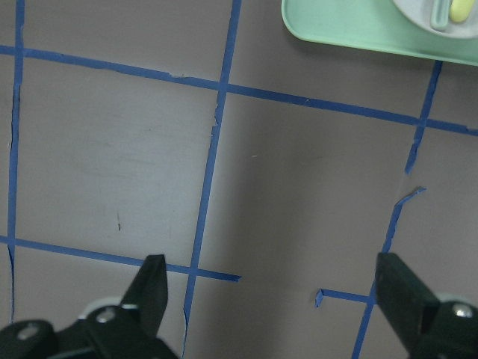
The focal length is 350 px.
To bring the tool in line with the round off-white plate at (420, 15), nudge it right.
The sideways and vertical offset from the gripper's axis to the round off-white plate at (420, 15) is 17.6 cm right and 16.7 cm up.
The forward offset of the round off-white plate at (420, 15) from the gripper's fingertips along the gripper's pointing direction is 26.8 cm.
